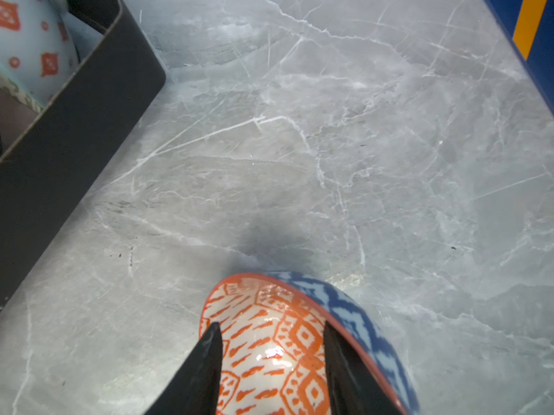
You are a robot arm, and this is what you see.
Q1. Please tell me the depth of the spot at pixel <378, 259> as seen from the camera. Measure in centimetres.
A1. 17.0 cm

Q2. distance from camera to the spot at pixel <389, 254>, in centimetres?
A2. 17.1 cm

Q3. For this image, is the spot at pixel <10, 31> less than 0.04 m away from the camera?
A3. nope

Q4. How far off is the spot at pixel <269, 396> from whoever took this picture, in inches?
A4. 5.9 in

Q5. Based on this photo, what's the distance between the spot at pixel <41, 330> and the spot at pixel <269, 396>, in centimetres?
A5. 15.5 cm

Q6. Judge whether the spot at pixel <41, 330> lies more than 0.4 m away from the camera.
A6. nope

